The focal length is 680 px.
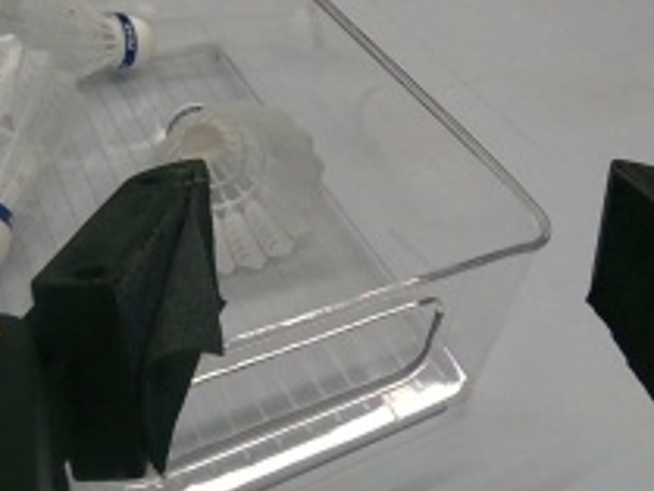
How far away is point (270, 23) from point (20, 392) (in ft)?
0.909

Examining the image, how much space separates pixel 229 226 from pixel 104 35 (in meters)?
0.119

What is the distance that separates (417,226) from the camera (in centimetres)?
24.9

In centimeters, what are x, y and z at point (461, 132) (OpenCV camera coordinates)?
(4.2, -3.5, 20.9)

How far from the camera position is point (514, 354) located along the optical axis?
246 millimetres

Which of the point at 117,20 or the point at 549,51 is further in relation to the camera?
the point at 549,51

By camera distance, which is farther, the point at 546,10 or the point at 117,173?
the point at 546,10

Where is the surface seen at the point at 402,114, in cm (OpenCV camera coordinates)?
(2.6, -4.6, 23.5)

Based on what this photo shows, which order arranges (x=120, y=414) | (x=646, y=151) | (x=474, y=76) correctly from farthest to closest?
1. (x=474, y=76)
2. (x=646, y=151)
3. (x=120, y=414)

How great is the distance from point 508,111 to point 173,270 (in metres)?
0.318

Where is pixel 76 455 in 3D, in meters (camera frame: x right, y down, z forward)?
(-0.029, 0.025, 0.081)

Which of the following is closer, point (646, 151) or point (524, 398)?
point (524, 398)

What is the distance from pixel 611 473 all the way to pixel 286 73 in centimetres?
21.7

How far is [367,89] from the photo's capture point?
0.825 feet

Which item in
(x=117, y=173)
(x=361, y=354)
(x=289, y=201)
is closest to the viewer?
(x=361, y=354)

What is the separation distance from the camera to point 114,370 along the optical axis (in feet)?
0.249

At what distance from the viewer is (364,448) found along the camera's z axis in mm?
211

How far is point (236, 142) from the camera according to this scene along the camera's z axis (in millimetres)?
270

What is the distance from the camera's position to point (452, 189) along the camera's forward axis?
0.721ft

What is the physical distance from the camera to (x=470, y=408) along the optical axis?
0.227 metres

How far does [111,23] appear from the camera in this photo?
0.324m

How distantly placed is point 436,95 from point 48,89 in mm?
205

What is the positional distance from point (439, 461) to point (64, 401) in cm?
15.7
